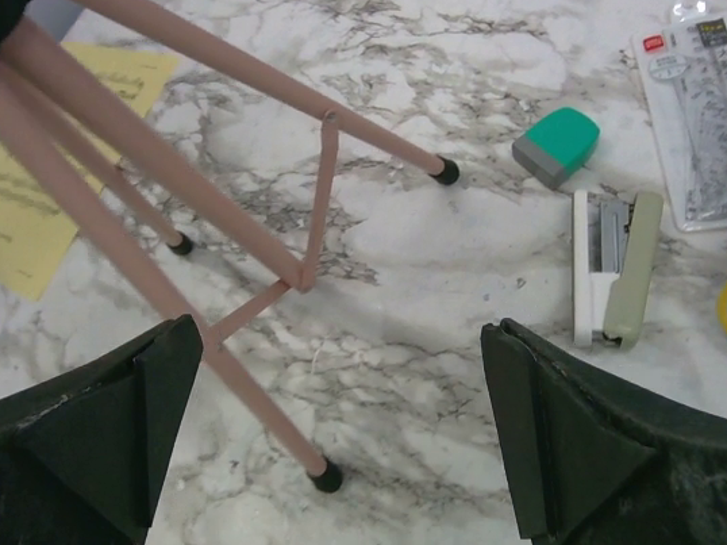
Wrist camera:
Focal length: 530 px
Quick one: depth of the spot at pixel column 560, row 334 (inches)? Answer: Its depth is about 13.8 inches.
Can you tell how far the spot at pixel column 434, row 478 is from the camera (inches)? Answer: Depth: 13.5 inches.
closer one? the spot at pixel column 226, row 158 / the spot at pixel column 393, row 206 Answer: the spot at pixel column 393, row 206
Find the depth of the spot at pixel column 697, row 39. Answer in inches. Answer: 15.3 inches, roughly.
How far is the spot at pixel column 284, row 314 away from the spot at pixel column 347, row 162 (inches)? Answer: Looks like 5.5 inches.
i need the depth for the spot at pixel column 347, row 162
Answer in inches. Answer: It's about 17.8 inches away.
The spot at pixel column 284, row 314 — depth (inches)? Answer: 16.5 inches from the camera.
